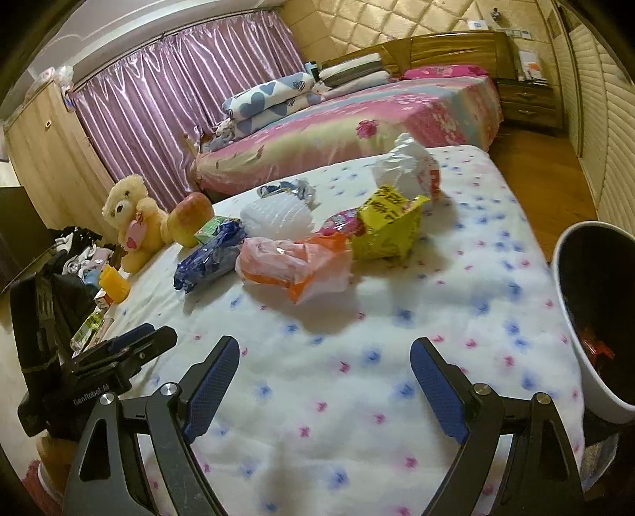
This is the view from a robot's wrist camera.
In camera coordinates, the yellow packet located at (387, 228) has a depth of 6 inches.
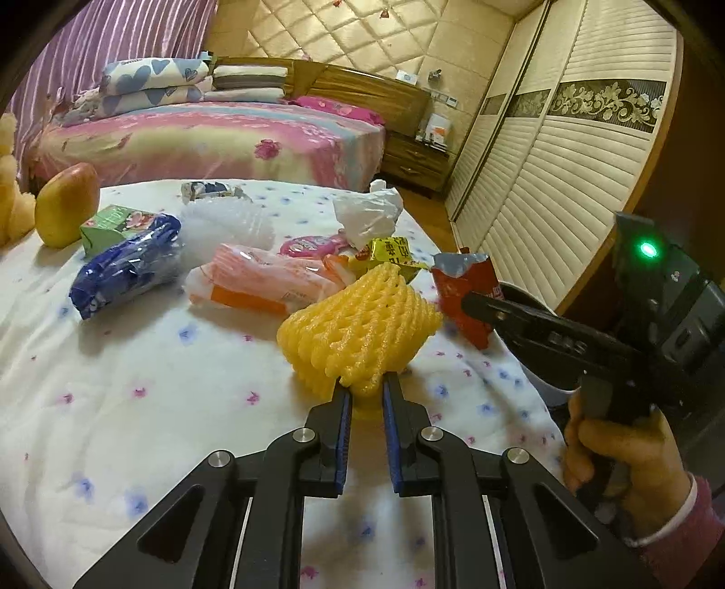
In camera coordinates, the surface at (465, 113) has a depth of 79 inches.
